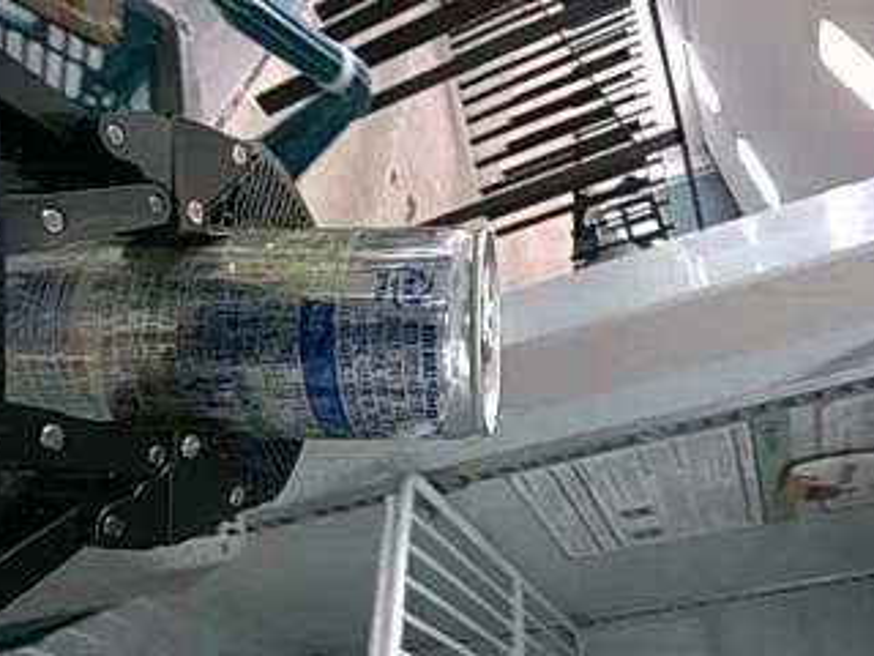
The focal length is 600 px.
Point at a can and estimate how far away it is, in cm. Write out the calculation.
Pixel: (269, 334)
Edges: (251, 230), (253, 435)
Apparent size = sqrt((253 - 251)^2 + (435 - 230)^2) = 205 px
True size ≈ 4.9 cm
Distance = focal length * true size / apparent size = 600 * 4.9 / 205 = 14.3 cm
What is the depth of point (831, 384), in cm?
29.5
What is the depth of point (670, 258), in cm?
27.7
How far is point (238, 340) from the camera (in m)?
0.132
